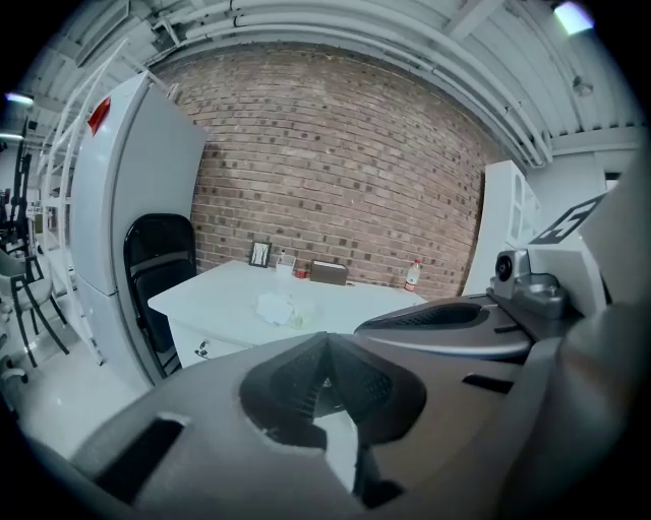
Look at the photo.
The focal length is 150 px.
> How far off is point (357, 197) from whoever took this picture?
0.870 meters
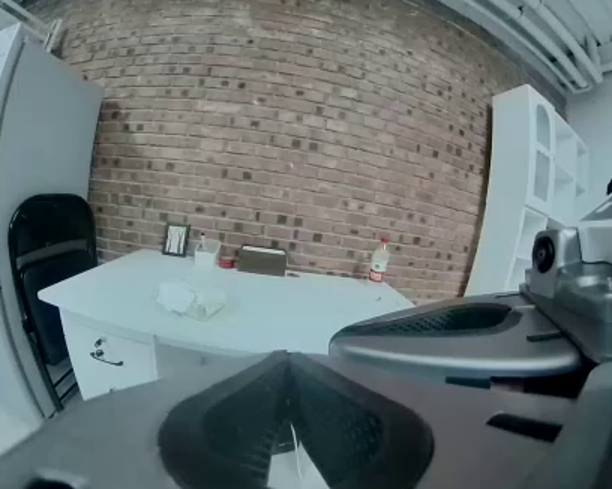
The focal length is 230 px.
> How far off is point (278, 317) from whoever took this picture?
0.599 meters
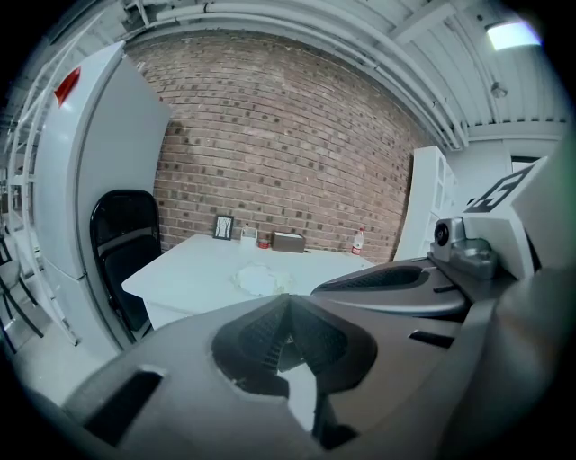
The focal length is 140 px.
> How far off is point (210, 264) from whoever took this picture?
0.481 meters
